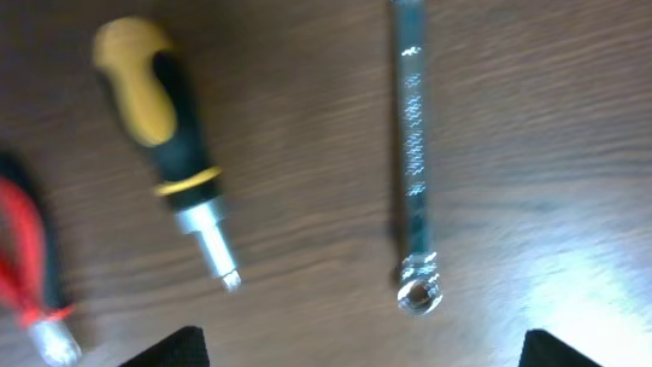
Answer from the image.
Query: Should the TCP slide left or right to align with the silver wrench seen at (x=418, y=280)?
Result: right
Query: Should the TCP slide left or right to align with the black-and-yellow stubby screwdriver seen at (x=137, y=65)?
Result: left
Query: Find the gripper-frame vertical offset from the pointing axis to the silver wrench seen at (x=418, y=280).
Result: 4.3 centimeters down
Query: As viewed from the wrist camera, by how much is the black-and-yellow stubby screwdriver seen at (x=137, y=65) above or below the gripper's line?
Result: 5.8 centimeters up
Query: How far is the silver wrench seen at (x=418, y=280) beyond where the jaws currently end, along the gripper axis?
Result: 8.9 centimeters
